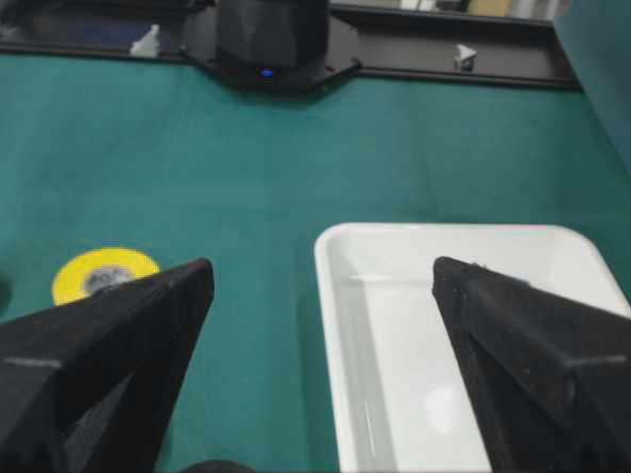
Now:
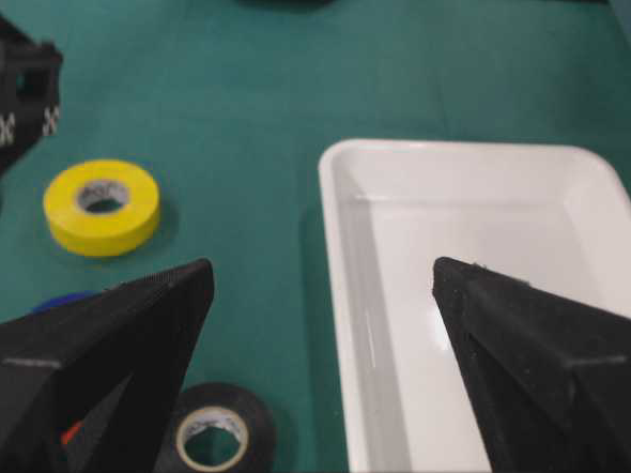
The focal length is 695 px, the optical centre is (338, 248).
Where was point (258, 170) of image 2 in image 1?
[257, 254]
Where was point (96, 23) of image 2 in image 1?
[104, 120]
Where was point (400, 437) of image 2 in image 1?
out of view
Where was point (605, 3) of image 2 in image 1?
[582, 92]
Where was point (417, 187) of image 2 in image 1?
[409, 268]
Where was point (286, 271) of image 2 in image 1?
[284, 350]
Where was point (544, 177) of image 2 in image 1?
[530, 256]
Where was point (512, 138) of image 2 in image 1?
[499, 220]
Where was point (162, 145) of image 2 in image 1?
[165, 232]
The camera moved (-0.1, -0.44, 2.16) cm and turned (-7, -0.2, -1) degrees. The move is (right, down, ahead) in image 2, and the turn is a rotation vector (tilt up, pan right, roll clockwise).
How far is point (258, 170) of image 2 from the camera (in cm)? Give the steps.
Same point in image 1: (257, 254)
Lens distortion: small
Without the rotation = (257, 254) rotated by (7, 0.2, 1) degrees = (260, 167)
Parallax in y = 167 - 170 = -3 px, too small to triangulate
Estimated depth ≈ 51.9 cm
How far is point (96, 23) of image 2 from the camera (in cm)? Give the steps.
Same point in image 1: (104, 120)
Lens distortion: small
Without the rotation = (104, 120) rotated by (7, 0.2, 1) degrees = (103, 26)
Parallax in x = 103 - 96 = 7 px, too small to triangulate
Estimated depth ≈ 61.6 cm
